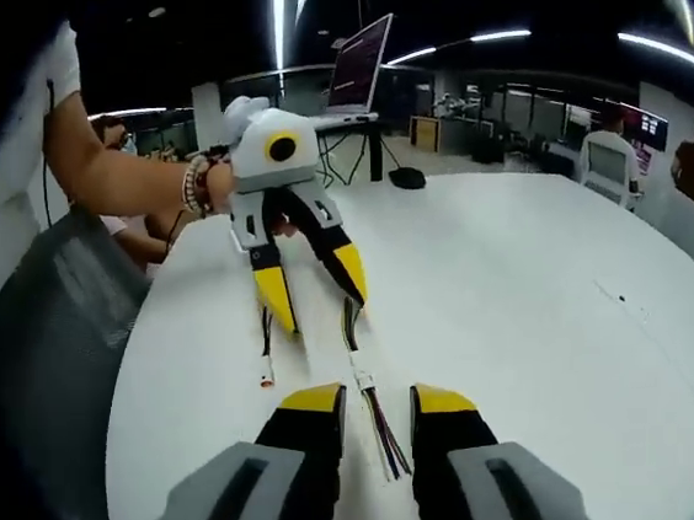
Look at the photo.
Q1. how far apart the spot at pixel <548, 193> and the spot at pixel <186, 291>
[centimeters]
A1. 78

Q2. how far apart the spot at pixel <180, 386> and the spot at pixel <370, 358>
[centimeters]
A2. 17

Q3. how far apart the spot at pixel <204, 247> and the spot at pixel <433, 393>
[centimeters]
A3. 40

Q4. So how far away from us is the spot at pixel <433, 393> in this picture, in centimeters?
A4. 9

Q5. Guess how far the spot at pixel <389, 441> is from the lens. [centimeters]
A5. 13

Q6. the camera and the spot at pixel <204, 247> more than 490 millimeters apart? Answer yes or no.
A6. no

